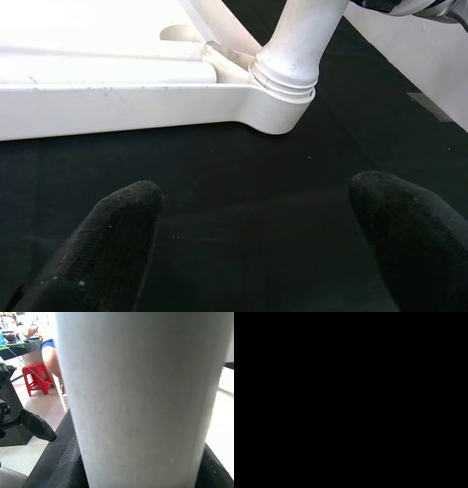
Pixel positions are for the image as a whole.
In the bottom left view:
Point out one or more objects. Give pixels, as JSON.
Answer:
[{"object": "red stool", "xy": [34, 378]}]

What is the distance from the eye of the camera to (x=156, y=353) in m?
0.042

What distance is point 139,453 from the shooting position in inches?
2.17

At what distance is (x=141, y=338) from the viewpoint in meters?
0.041

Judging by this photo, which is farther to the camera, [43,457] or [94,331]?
[43,457]

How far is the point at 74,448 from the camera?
0.067 metres

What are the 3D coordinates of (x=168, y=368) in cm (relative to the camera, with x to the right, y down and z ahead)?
(1.5, -0.9, 4.3)

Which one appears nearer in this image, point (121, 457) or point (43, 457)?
point (121, 457)

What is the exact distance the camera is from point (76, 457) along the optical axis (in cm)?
6.4

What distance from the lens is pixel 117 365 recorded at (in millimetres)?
43

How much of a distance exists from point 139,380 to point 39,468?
269 mm

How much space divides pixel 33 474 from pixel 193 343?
0.930ft

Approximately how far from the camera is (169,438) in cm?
5.3

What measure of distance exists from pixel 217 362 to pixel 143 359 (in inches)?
0.96

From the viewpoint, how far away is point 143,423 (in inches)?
1.96

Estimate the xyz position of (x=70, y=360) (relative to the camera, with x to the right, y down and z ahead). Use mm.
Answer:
(-15, -12, 47)

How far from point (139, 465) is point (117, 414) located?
0.024 metres
